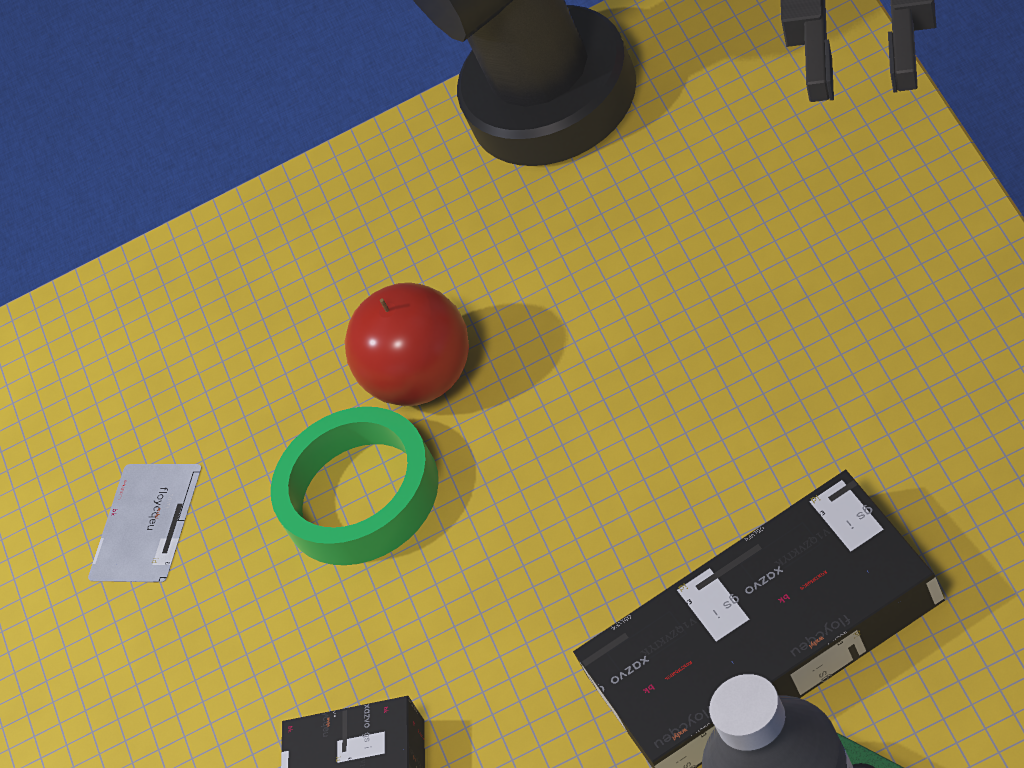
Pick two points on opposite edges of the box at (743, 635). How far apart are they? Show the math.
Actual size ~ 18.6 cm
Opposite edges: (619, 720), (898, 532)
Apparent size = sqrt((898 - 619)**2 + (720 - 532)**2) = 336 px
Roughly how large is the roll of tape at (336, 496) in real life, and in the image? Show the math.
Actual size ~ 9.7 cm
Opposite edges: (284, 528), (424, 444)
Apparent size = sqrt((424 - 284)**2 + (528 - 444)**2) = 163 px
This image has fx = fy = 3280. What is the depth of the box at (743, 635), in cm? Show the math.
Depth = focal length * actual size / apparent size = 3280 * 18.6 / 336 = 181.6 cm
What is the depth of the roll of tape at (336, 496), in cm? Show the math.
Depth = focal length * actual size / apparent size = 3280 * 9.7 / 163 = 195.2 cm
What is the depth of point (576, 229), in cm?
205.1
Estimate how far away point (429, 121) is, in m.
2.147
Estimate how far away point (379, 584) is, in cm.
193.5
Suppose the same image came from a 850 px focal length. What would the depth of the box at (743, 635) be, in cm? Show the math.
Depth = focal length * actual size / apparent size = 850 * 18.6 / 336 = 47.1 cm
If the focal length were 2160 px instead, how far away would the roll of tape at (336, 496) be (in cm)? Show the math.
Depth = focal length * actual size / apparent size = 2160 * 9.7 / 163 = 128.5 cm
